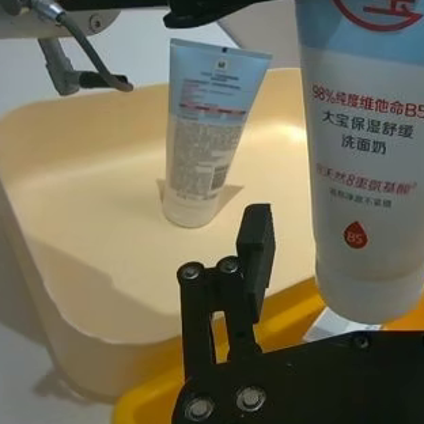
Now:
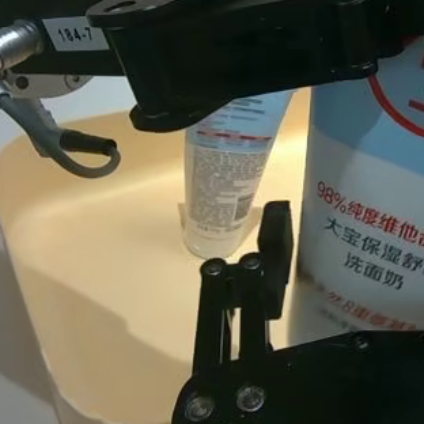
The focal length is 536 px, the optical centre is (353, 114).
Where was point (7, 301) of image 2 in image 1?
[1, 259]
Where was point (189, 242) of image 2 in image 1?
[168, 211]
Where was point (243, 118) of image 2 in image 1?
[221, 93]
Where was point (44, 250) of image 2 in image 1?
[33, 217]
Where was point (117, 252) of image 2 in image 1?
[102, 219]
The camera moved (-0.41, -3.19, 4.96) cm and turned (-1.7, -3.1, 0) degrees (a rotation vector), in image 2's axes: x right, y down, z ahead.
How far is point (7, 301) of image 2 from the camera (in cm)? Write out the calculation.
Match in image 1: (1, 259)
Lens distortion: too large to triangulate
Estimated depth ~ 36.7 cm
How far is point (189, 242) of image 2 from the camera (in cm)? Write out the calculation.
Match in image 1: (168, 211)
Lens distortion: small
Without the rotation = (168, 211) rotated by (1.7, 3.1, 0) degrees = (201, 193)
Disparity in y = 193 - 242 = -49 px
Pixels from centre = 193 - 114 = 79 px
Depth = (focal length * move down - pixels from centre * move ahead) / disparity = (536 * (-3.19) - 79 * 4.96) / (-49) = (-1709.84 - 391.84) / (-49) = -2101.68 / (-49) = 42.9 cm
